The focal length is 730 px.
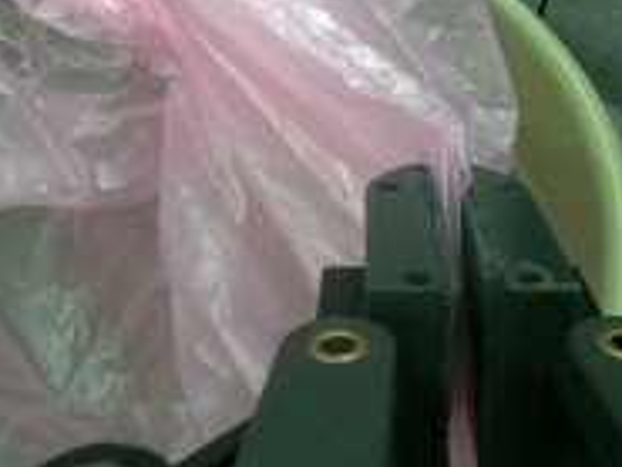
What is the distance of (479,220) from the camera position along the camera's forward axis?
0.090 m

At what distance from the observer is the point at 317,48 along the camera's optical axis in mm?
120

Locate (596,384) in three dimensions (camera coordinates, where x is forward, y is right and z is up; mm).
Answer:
(63, 25, -13)

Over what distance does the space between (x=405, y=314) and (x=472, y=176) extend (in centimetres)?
3.4

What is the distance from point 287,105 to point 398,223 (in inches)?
1.79

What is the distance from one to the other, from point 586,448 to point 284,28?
8.4 centimetres

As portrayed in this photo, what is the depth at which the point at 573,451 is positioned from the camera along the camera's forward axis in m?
0.072

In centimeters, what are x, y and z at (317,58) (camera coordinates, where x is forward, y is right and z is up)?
(11.9, 0.1, 2.9)

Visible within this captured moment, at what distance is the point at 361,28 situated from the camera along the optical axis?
4.94 inches

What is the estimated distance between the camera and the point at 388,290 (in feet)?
0.249

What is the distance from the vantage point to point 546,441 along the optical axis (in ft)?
0.255

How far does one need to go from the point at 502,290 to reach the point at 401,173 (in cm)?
3.2

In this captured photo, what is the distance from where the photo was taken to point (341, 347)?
0.071 metres

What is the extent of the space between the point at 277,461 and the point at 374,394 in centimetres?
1.1

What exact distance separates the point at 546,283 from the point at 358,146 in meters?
0.047

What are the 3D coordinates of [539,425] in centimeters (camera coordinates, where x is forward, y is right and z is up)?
(7.8, 2.5, -2.0)

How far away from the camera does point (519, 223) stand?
87 millimetres

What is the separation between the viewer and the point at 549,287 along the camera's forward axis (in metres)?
0.075
